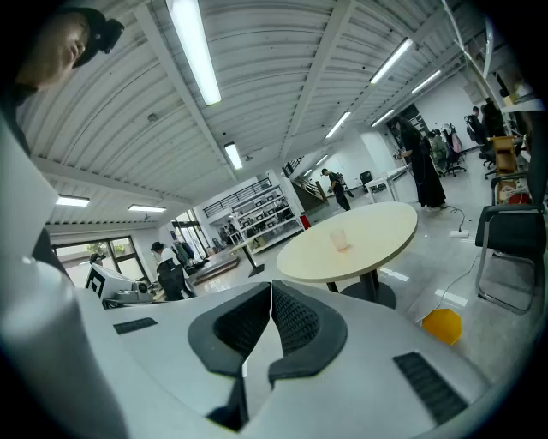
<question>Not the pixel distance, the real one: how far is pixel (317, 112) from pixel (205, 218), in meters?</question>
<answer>approx 5.383 meters</answer>
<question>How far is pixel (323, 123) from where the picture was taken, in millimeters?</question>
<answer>3487 millimeters from the camera.</answer>
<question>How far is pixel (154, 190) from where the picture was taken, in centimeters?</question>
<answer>It's roughly 264.9 centimeters from the lens.</answer>
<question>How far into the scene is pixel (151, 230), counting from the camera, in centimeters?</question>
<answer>Somewhere near 384.7 centimeters.</answer>
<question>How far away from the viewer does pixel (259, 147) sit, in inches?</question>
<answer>The depth is 139.5 inches.</answer>
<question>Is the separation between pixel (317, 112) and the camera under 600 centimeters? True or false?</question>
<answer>true</answer>
